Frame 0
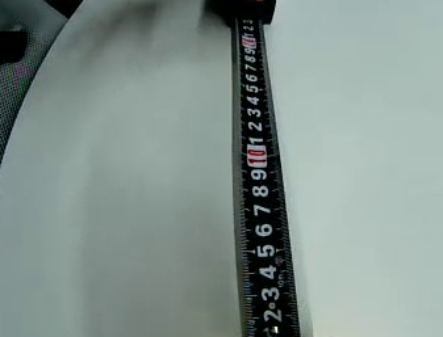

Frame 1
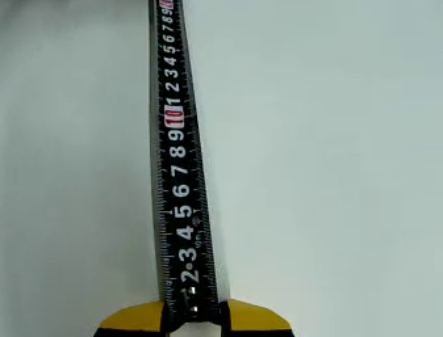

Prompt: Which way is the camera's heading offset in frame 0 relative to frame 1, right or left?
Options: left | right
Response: left

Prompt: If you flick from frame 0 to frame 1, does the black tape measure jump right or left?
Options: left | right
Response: left

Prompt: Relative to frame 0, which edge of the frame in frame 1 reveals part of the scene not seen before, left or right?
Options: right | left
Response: right

